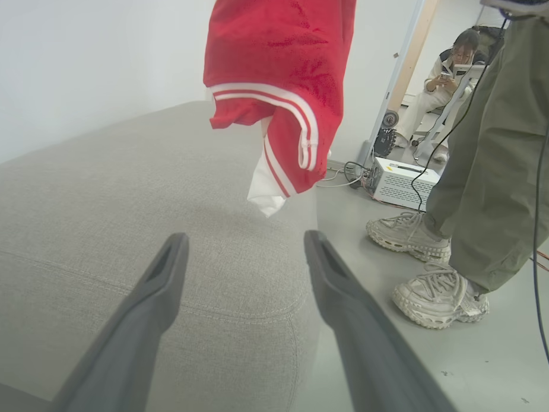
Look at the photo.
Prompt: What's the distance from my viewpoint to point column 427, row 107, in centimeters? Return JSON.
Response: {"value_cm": 257.1}

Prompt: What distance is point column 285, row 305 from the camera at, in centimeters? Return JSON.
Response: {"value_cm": 31.9}

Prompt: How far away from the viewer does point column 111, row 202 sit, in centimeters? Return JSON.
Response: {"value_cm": 37.0}

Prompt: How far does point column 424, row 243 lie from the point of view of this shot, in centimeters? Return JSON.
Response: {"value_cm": 105.8}

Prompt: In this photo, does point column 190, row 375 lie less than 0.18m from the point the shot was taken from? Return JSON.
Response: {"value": false}

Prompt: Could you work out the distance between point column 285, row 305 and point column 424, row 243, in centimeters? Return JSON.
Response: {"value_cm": 90.4}

